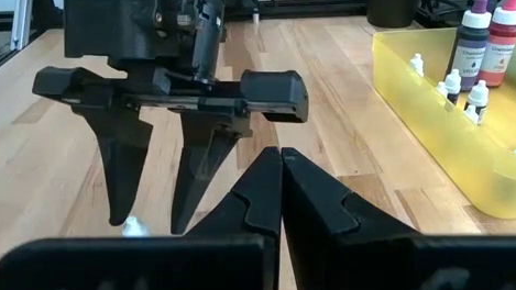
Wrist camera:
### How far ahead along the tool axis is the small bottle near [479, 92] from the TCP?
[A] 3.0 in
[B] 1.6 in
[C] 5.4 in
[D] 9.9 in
D

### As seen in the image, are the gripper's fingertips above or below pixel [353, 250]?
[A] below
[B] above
B

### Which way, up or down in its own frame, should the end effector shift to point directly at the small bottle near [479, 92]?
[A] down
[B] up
A

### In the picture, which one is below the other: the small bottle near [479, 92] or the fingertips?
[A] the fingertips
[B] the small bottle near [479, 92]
A

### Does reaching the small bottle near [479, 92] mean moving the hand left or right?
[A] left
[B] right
B

